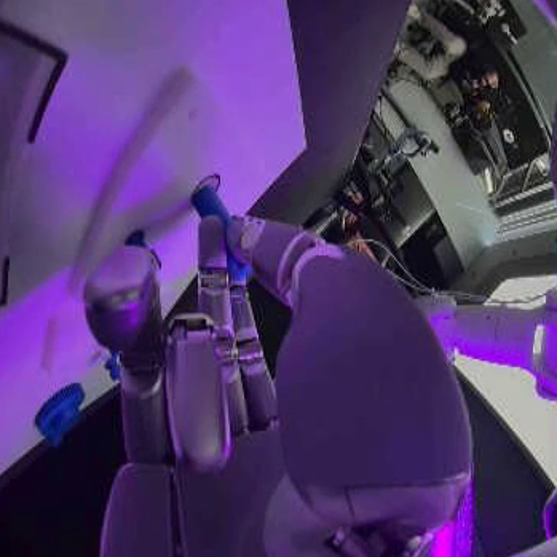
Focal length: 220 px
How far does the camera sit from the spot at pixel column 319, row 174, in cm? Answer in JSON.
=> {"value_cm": 34.6}
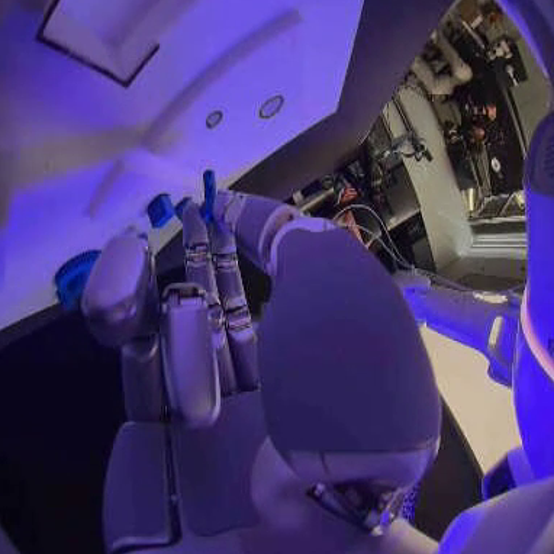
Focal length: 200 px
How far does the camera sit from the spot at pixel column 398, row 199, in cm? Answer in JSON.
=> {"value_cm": 121.0}
